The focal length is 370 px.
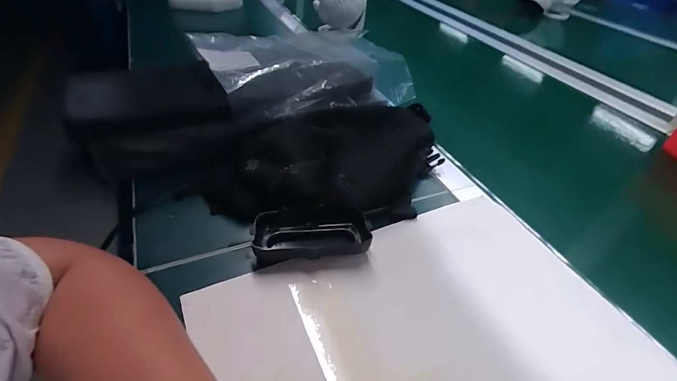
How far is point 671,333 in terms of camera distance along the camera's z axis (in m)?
0.604

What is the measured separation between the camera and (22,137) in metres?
0.551

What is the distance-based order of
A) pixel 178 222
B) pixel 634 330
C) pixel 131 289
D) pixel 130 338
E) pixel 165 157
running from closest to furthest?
pixel 130 338
pixel 131 289
pixel 634 330
pixel 178 222
pixel 165 157

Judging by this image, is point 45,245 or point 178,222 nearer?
point 45,245

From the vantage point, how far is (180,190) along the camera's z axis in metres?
0.418

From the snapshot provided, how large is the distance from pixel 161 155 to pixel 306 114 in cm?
17.6

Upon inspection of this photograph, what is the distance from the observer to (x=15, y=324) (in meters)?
0.216

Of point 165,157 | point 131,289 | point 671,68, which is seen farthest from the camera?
point 671,68

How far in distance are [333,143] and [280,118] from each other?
0.071m

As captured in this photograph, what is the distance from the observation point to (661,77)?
1.211 metres

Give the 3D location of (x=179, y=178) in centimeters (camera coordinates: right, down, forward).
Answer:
(-18.5, -1.4, 42.6)

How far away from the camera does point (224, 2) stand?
0.845 m

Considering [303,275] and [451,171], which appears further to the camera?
[451,171]

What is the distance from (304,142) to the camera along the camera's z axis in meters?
0.447

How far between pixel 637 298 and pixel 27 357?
847 mm

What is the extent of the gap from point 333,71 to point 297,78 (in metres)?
0.053

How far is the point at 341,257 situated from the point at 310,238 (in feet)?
0.136

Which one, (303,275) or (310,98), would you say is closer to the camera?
(303,275)

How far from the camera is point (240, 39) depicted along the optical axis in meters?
0.506

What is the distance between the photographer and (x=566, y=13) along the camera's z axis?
3.705ft

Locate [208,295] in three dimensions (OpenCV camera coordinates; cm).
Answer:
(-11.2, 9.1, 31.7)

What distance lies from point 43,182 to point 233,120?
1.399 feet

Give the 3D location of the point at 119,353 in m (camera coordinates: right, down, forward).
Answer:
(-0.140, 0.104, 0.234)
